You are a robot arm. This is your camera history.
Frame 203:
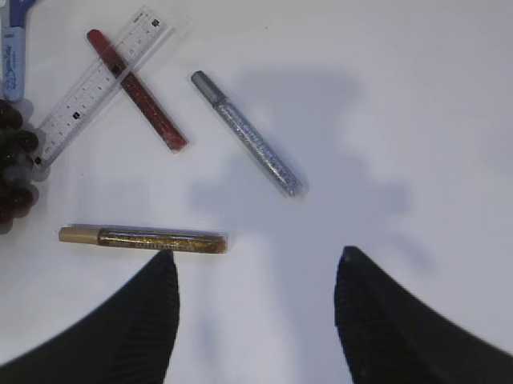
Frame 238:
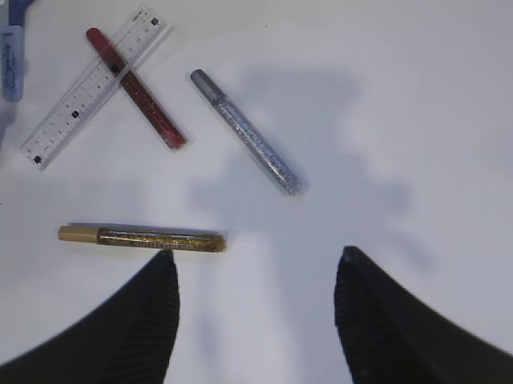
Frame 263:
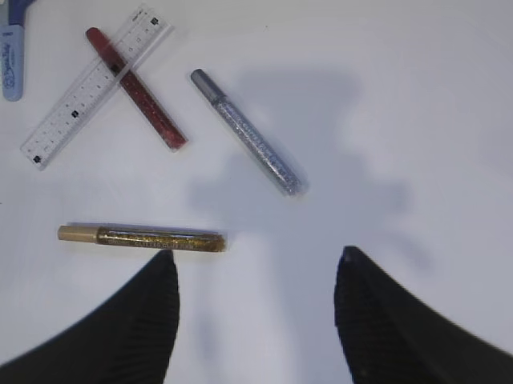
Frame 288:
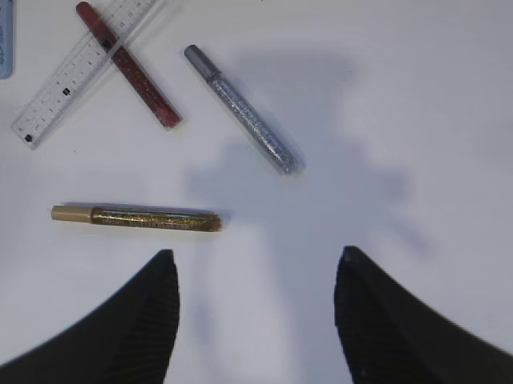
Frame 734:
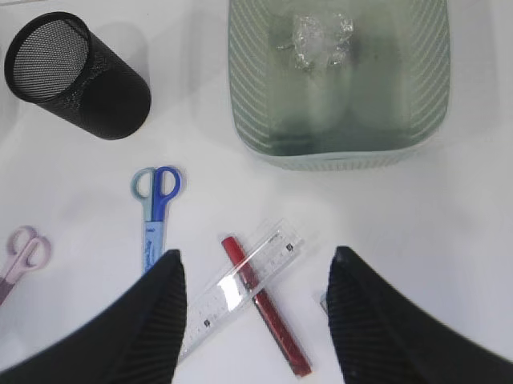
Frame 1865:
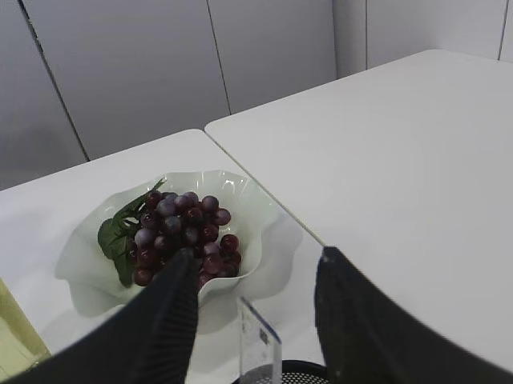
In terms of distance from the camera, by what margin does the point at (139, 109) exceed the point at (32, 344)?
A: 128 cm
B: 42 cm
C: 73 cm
C
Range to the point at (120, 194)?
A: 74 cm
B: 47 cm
B
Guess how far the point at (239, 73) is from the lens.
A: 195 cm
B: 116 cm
B
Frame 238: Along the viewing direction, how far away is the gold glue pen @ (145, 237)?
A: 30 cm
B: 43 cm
A
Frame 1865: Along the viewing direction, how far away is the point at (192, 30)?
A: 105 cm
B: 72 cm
A
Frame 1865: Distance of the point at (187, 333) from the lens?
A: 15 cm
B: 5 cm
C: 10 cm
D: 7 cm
C
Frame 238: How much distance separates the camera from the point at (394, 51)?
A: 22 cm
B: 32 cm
B
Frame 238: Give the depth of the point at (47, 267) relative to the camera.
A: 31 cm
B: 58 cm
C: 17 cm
A
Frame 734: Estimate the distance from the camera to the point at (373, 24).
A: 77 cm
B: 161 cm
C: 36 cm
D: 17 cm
C
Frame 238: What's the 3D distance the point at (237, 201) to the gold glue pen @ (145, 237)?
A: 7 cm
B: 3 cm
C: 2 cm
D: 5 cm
A
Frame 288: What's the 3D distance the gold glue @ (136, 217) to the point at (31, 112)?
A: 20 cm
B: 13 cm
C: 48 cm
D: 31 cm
B
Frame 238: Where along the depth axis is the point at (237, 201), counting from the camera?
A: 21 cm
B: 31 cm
B
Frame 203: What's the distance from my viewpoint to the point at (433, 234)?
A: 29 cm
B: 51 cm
A
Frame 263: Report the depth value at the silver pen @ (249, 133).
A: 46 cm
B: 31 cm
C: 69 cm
B
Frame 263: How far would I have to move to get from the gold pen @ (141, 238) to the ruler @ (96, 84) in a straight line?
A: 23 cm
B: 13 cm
B
